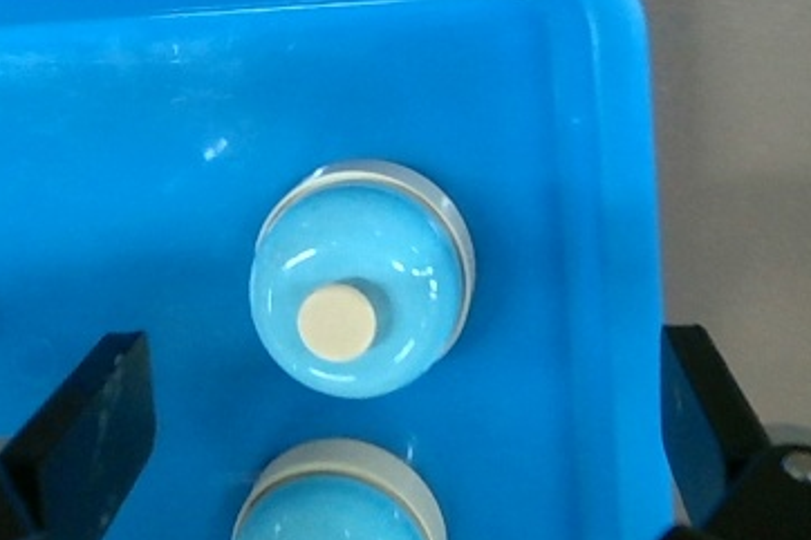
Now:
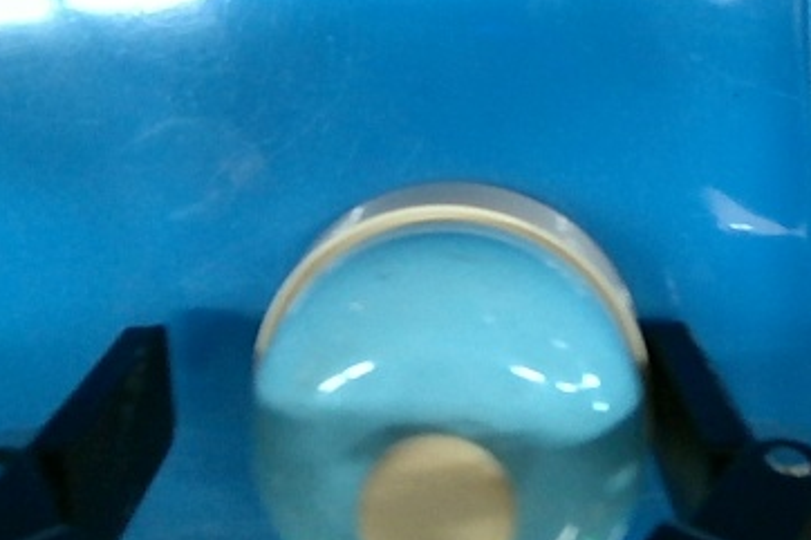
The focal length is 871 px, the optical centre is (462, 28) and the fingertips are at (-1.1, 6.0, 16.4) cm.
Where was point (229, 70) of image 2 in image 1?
[233, 96]
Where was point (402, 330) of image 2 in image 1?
[327, 236]
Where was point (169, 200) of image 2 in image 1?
[206, 164]
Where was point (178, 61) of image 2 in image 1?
[203, 90]
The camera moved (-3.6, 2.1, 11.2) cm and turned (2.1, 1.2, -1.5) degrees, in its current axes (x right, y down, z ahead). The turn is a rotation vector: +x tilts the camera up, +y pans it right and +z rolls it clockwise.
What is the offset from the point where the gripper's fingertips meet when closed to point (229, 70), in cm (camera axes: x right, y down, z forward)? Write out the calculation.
In image 1: (233, 96)
Lens distortion: small
Without the rotation = (233, 96) rotated by (-2.1, -1.2, 1.5) degrees = (210, 122)
Parallax in y = 122 - 70 = 52 px
Pixels from centre = 122 - 28 = 94 px
Depth = (focal length * move down - pixels from centre * move ahead) / parallax = (871 * 2.1 - 94 * 11.2) / 52 = (1829.1 - 1052.8) / 52 = 776.3 / 52 = 14.9 cm
Right of the camera = (x - centre x) * depth / focal length = (229 - 462) * 14.9 / 871 = -4.0 cm
Down from the camera = (y - centre y) * depth / focal length = (70 - 28) * 14.9 / 871 = 0.7 cm
From the fingertips = (right, down, depth) - fingertips = (-4.0, 0.7, 14.9) - (-1.1, 6.0, 16.4) = (-2.9, -5.3, -1.5) cm
Between the fingers? no
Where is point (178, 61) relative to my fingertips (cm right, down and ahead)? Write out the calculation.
In image 1: (203, 90)
Lens distortion: small
Without the rotation = (203, 90) rotated by (-2.1, -1.2, 1.5) degrees = (180, 116)
Parallax in y = 116 - 61 = 55 px
Pixels from centre = 116 - 28 = 88 px
Depth = (focal length * move down - pixels from centre * move ahead) / parallax = (871 * 2.1 - 88 * 11.2) / 55 = (1829.1 - 985.6) / 55 = 843.5 / 55 = 15.3 cm
Right of the camera = (x - centre x) * depth / focal length = (178 - 462) * 15.3 / 871 = -5.0 cm
Down from the camera = (y - centre y) * depth / focal length = (61 - 28) * 15.3 / 871 = 0.6 cm
From the fingertips = (right, down, depth) - fingertips = (-5.0, 0.6, 15.3) - (-1.1, 6.0, 16.4) = (-3.9, -5.4, -1.1) cm
Between the fingers? no
